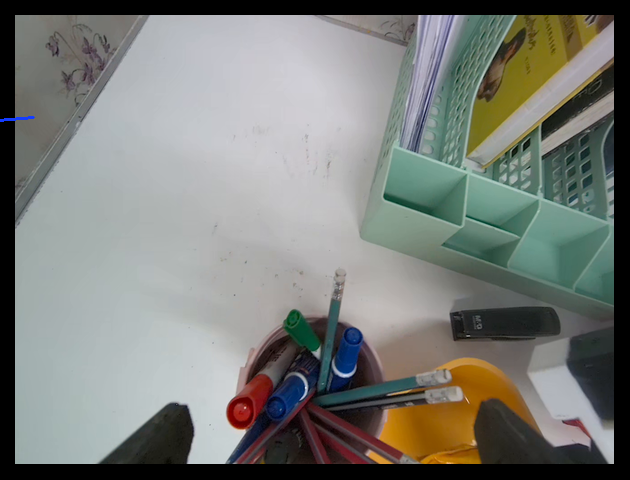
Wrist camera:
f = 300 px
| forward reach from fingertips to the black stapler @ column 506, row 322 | 19.0 cm |
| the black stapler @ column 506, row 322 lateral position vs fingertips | 18.1 cm right |
